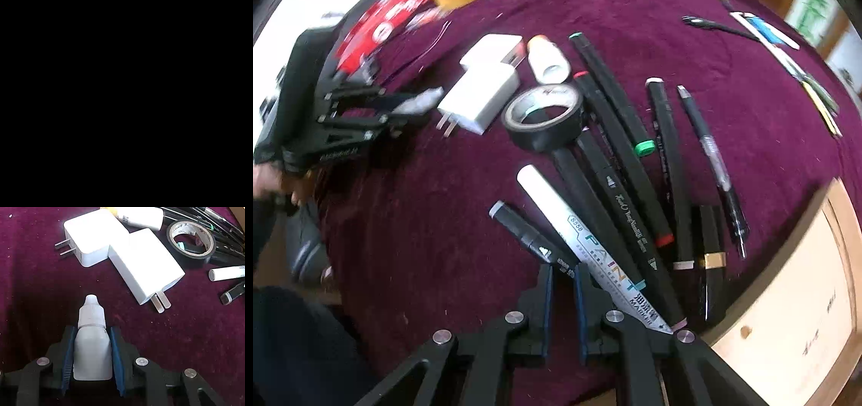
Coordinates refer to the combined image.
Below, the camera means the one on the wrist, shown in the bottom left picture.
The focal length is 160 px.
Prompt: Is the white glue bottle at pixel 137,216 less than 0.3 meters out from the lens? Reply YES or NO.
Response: YES.

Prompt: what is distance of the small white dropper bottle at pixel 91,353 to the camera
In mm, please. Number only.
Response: 102

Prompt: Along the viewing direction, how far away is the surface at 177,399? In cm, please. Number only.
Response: 7.2

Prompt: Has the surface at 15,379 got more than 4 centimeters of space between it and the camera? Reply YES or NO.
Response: YES.

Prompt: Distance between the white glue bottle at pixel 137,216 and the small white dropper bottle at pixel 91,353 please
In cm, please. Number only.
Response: 14.0

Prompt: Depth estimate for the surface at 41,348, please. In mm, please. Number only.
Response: 115

